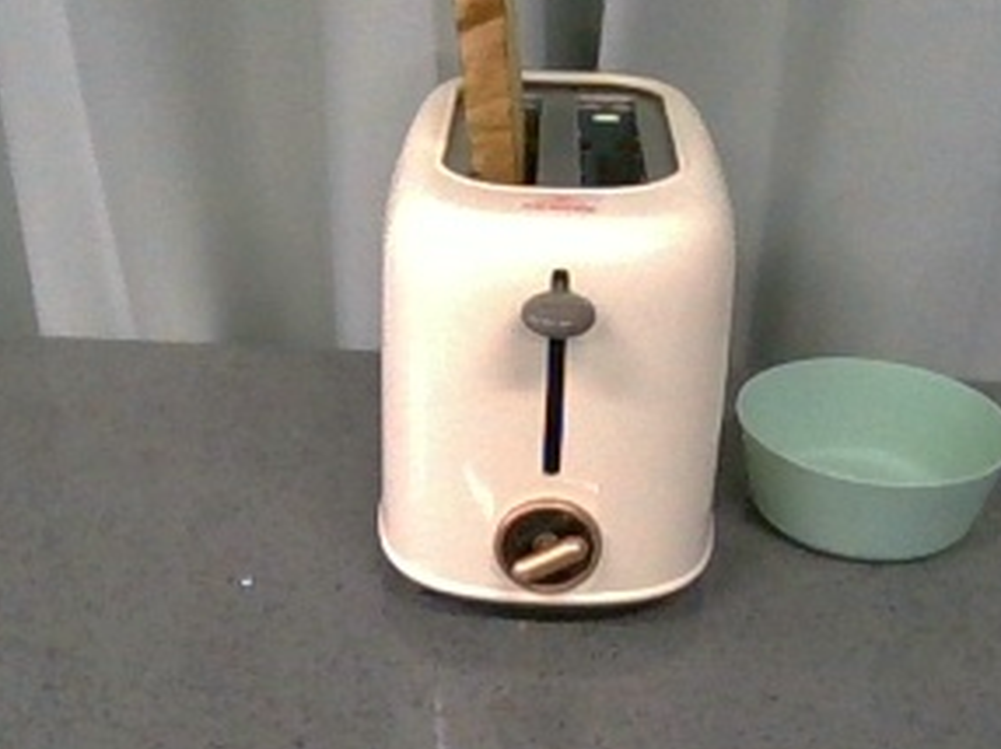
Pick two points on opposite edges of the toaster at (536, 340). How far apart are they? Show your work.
Physical size ≈ 12.3 cm
Endpoints: (382, 338), (725, 343)
Size in the image = sqrt((725 - 382)^2 + (343 - 338)^2) = 343 px
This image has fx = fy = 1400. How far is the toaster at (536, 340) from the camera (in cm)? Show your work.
Distance from the camera = focal length * physical size / size in the image = 1400 * 12.3 / 343 = 50.2 cm
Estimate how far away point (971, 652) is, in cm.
54.1
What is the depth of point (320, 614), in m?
0.56
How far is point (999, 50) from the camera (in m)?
0.65
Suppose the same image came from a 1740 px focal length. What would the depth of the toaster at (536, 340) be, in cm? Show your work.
Distance from the camera = focal length * physical size / size in the image = 1740 * 12.3 / 343 = 62.4 cm
